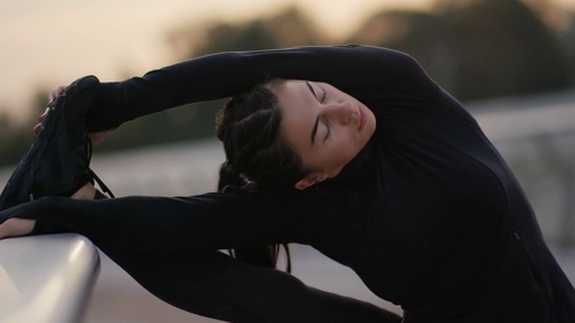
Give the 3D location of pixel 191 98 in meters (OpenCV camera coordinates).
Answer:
(-0.23, -0.15, 3.49)

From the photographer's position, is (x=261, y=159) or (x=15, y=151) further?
(x=15, y=151)

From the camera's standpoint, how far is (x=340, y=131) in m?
3.46

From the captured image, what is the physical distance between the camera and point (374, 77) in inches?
140

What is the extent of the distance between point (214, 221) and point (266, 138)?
0.81 feet

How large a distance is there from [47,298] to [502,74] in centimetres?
7145

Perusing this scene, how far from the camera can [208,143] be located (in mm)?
52604

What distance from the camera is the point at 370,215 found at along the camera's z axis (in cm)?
356

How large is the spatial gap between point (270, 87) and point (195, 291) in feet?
1.76

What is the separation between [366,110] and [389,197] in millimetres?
249

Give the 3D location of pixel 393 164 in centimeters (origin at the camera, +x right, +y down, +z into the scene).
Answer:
(26, 1, 360)

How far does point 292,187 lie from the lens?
3.58 metres

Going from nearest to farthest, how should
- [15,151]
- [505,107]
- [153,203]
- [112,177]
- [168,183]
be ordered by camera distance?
[153,203], [168,183], [112,177], [505,107], [15,151]

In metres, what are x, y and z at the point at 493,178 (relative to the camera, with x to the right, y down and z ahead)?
(0.50, 0.04, 3.53)

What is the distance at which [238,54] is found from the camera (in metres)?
3.59

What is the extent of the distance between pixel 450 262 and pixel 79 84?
1.00 meters

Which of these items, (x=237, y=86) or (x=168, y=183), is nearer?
(x=237, y=86)

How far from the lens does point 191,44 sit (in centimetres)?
7223

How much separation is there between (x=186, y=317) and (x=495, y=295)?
7866 millimetres

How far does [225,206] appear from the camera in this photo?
349 cm

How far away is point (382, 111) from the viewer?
11.8 ft

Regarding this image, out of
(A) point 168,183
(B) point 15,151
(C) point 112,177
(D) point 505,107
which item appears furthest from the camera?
(B) point 15,151

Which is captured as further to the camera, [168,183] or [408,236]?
[168,183]
